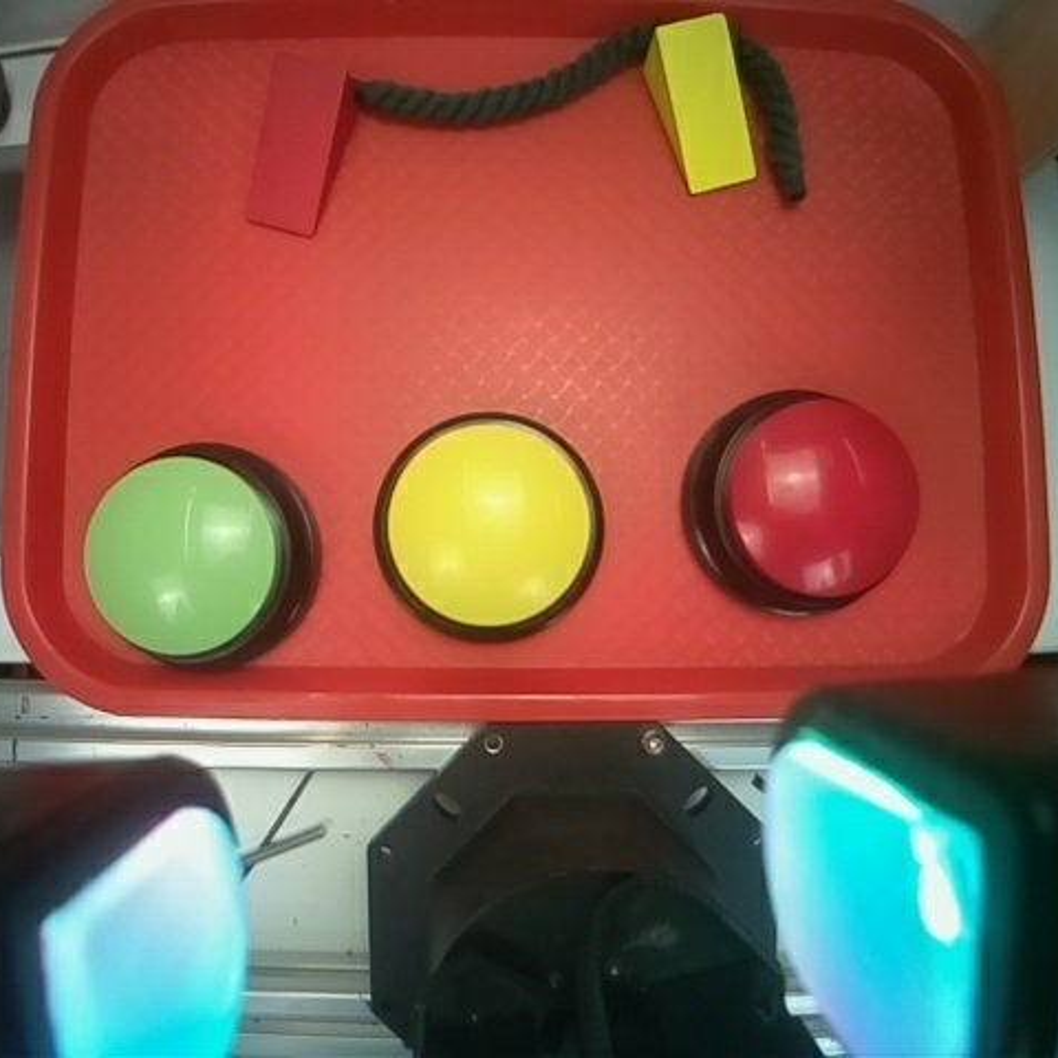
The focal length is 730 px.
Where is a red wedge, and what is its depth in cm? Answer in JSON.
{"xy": [300, 146], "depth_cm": 27.6}
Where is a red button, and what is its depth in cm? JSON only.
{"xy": [807, 499], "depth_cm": 25.2}
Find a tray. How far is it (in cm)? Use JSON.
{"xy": [505, 309], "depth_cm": 28.6}
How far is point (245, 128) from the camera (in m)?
0.288
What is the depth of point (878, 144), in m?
0.297
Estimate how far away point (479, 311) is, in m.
0.286
